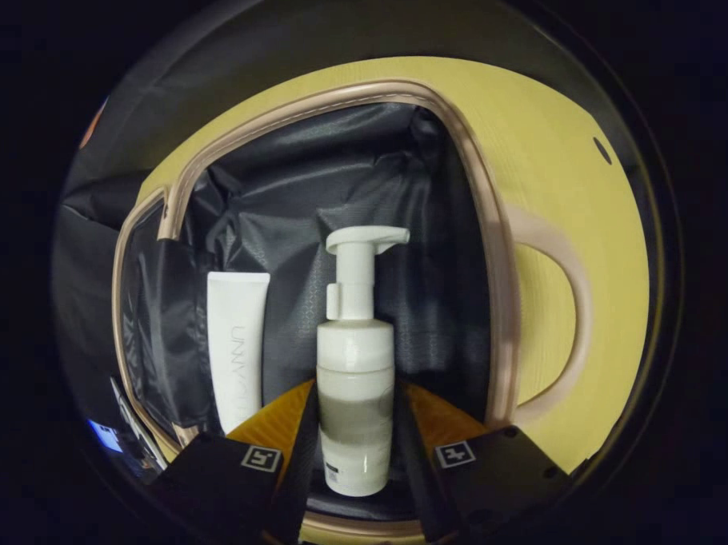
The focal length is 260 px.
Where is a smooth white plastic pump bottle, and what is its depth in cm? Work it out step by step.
Position in the image: (356, 336)
Edges: (317, 356), (394, 363)
Size in the image = sqrt((394 - 317)^2 + (363 - 356)^2) = 77 px
Actual size ≈ 3.6 cm
Distance = focal length * actual size / size in the image = 260 * 3.6 / 77 = 12.2 cm
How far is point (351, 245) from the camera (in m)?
0.13
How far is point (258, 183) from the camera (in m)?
0.22
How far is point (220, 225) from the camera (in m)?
0.23
